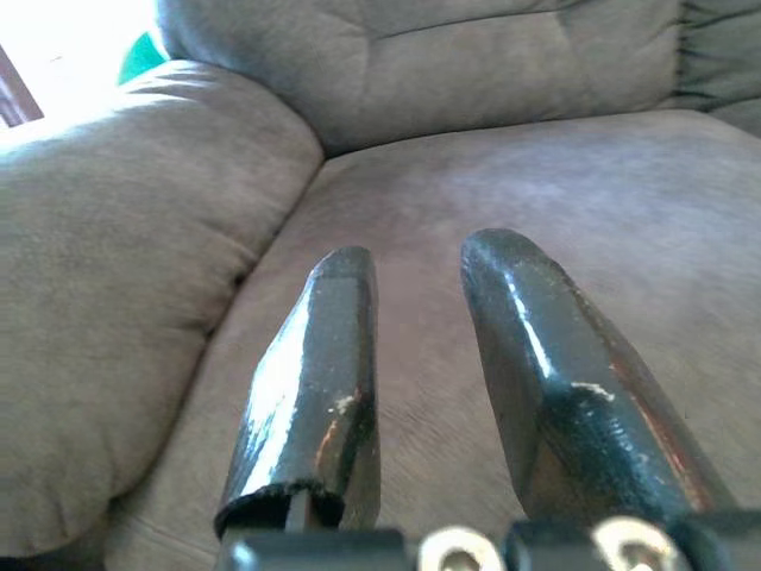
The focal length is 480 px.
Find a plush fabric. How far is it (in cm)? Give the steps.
Position in the image: (376, 71)
Endpoints: (250, 77), (673, 77)
Apparent size = 673 − 250 = 423 px
Physical size ≈ 51.5 cm
Depth = focal length × physical size / apparent size = 480 × 51.5 / 423 = 58.4 cm
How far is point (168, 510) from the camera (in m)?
0.267
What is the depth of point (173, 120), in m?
0.456
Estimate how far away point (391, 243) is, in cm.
37.6
